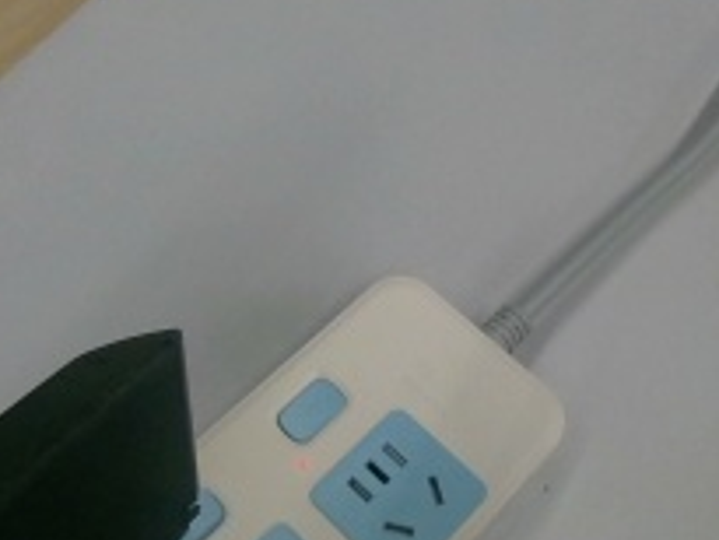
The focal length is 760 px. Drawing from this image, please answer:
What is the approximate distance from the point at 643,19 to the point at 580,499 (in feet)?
0.680

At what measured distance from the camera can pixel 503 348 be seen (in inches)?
9.25

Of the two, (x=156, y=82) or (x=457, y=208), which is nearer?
(x=457, y=208)

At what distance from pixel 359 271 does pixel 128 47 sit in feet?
0.446

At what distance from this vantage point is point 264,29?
0.317 m

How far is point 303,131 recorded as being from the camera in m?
0.292

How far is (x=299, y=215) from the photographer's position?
0.274 metres

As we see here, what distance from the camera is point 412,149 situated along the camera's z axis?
0.940 ft

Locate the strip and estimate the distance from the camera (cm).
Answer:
(373, 506), 19.4 cm

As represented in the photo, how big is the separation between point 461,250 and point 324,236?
48 millimetres

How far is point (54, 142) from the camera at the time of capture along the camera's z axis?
29.4 centimetres

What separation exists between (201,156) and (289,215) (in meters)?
0.041

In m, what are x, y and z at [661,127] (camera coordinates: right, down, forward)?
(0.118, -0.056, 0.288)

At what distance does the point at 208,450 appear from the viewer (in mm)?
204

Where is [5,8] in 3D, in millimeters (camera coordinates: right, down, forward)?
(-152, -113, 360)

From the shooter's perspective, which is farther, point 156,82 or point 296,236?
point 156,82

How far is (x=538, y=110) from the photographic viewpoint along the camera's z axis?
0.293m

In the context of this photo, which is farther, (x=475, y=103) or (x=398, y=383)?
(x=475, y=103)
